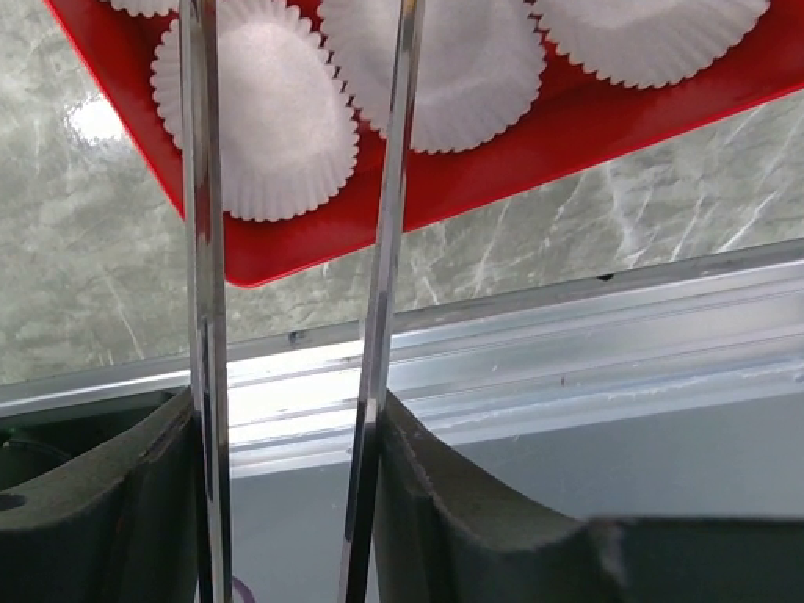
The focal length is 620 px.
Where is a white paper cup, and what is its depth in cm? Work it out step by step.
Pixel: (641, 13)
Edges: (539, 14), (760, 14)
Size in pixels = 760 - 539 = 221 px
Physical size ~ 7.0 cm
Depth = focal length * physical size / size in pixels = 620 * 7.0 / 221 = 19.6 cm
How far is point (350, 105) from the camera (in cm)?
21.1
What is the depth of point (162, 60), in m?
0.203
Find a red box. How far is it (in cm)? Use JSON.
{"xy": [586, 121], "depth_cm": 20.7}
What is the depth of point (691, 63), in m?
0.204
